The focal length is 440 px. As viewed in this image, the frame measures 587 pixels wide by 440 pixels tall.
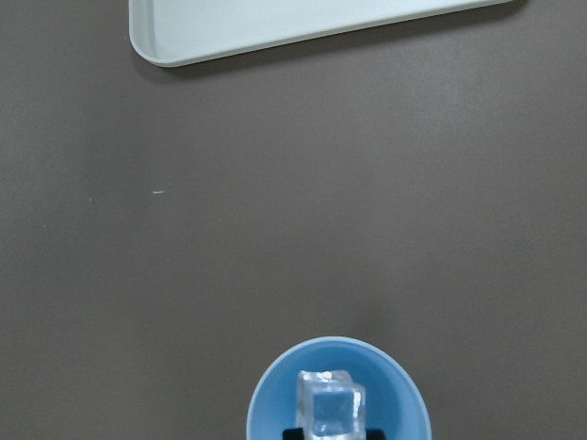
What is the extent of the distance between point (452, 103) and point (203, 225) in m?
0.19

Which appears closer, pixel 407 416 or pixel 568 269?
pixel 407 416

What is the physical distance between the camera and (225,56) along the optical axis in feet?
1.07

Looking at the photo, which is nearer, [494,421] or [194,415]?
[494,421]

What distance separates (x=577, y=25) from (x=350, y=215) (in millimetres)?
204

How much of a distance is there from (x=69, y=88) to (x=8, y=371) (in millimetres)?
210

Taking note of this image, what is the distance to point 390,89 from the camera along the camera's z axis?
0.30 metres

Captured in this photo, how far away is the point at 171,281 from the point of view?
29.0 centimetres

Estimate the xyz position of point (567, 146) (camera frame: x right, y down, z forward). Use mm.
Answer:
(175, -47, 276)

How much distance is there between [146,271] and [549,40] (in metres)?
0.32

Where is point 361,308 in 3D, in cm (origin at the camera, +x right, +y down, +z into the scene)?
(4.2, 5.5, 27.0)

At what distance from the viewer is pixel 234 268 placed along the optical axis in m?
0.29

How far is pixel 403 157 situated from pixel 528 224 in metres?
0.09

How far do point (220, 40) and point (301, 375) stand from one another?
10.11 inches

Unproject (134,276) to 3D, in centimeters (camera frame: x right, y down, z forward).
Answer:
(-10.7, 3.8, 29.5)

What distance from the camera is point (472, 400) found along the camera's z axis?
0.818 feet

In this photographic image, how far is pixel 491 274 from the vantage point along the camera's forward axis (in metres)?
0.26

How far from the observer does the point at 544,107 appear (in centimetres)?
28.4

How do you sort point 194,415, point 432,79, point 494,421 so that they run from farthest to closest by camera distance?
point 432,79
point 194,415
point 494,421

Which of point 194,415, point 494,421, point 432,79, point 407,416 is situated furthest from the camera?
point 432,79

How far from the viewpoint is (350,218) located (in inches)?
11.20

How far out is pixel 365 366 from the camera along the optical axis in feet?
0.63

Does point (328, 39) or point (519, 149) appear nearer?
point (519, 149)
